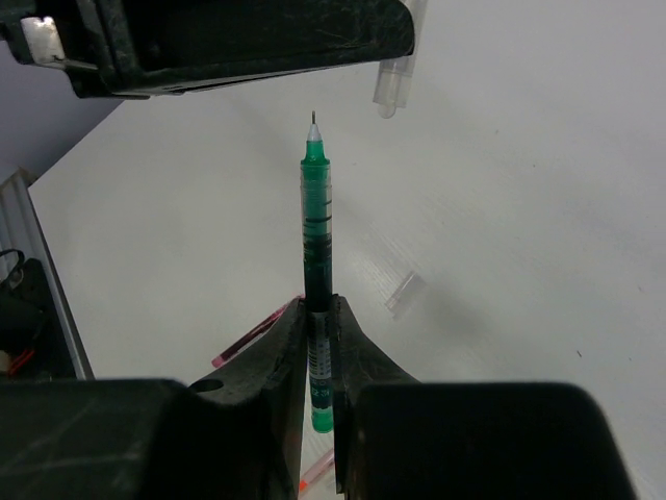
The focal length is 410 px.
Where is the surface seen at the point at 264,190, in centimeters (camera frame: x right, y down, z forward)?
(-7.8, -7.0, 46.0)

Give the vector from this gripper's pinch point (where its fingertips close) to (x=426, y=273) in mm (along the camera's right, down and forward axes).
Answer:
(86, -1, 215)

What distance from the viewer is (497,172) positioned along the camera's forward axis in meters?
0.37

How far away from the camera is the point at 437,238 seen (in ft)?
1.22

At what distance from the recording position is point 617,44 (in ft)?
1.25

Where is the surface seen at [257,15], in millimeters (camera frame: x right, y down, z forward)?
(-21, -65, 111)

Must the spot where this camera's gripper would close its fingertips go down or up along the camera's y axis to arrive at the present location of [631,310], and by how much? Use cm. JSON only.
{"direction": "down", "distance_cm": 2.4}

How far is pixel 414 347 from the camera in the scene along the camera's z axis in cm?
34.5

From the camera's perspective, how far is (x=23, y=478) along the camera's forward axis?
0.101 feet

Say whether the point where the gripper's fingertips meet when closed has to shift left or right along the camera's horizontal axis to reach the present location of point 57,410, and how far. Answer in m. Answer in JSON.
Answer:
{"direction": "left", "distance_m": 0.018}

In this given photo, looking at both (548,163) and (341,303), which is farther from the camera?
(548,163)

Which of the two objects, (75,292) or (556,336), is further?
(75,292)

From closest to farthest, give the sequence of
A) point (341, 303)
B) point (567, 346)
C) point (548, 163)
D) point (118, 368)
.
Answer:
point (341, 303), point (567, 346), point (548, 163), point (118, 368)

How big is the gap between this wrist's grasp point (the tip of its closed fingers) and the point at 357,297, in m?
0.23

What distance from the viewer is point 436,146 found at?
406mm

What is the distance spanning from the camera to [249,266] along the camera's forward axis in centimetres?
43.2

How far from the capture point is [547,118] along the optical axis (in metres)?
0.38

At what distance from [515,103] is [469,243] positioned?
0.491ft

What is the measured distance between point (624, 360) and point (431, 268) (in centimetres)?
15.6

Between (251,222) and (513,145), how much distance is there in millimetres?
275

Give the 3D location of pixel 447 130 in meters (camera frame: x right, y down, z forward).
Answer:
(0.112, -0.121, 0.408)

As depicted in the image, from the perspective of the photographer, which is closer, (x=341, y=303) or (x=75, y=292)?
(x=341, y=303)

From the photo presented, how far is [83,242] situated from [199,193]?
0.18 metres

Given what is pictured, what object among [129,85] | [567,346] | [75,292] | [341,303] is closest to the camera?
[129,85]

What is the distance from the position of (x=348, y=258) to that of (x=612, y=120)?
0.26 meters

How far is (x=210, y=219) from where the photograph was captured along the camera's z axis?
47.3 centimetres

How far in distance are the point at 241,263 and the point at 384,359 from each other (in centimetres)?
36.3
